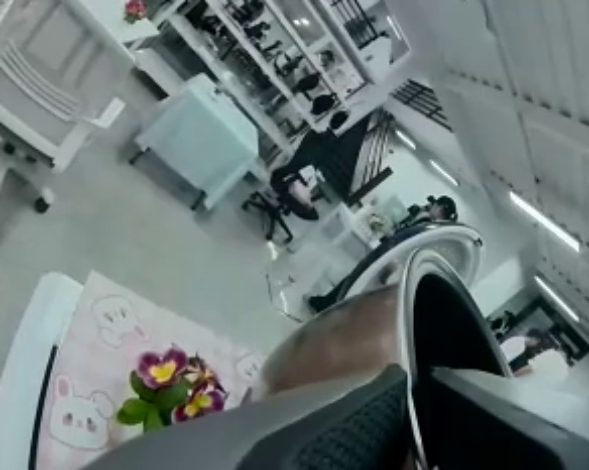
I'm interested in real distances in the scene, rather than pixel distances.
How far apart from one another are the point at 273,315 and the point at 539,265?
414.5 centimetres

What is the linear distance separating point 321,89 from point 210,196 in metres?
1.705

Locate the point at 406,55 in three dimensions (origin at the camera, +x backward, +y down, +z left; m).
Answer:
(-3.340, -2.313, -1.277)

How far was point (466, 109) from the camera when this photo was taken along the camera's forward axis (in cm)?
357.4

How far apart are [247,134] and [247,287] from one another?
43.24 inches

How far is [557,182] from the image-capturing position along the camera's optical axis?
262.1 cm

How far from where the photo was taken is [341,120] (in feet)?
10.499

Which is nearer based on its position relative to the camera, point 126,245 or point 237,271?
point 126,245

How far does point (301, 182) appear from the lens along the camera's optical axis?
3.005 meters

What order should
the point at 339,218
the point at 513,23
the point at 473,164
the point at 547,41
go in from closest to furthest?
1. the point at 547,41
2. the point at 513,23
3. the point at 339,218
4. the point at 473,164

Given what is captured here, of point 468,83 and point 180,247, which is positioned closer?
point 180,247

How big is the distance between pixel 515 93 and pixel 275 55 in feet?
8.651

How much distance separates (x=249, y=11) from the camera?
2795 millimetres

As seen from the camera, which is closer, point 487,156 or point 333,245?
point 333,245

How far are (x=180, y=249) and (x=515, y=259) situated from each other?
14.449ft

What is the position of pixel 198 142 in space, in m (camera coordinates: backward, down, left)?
(-2.047, -0.590, 0.643)

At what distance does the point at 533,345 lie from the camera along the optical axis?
246.4 centimetres

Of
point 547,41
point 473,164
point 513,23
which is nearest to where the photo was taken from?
point 547,41

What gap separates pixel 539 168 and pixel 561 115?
46.15 inches

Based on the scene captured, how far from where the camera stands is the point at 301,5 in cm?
287.5

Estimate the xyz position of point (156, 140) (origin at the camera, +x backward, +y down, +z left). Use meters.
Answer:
(-1.997, -0.586, 0.911)

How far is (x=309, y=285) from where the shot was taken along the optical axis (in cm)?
297.9

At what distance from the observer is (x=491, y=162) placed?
157.13 inches
